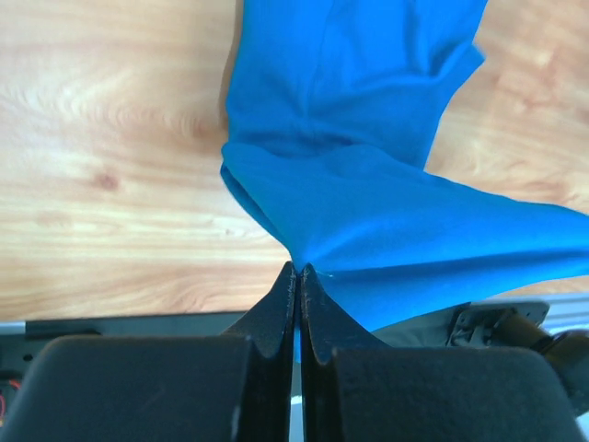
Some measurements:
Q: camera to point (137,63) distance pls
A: Approx. 23.8 cm
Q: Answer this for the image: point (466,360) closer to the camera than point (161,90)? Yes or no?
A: Yes
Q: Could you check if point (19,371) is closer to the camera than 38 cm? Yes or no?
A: Yes
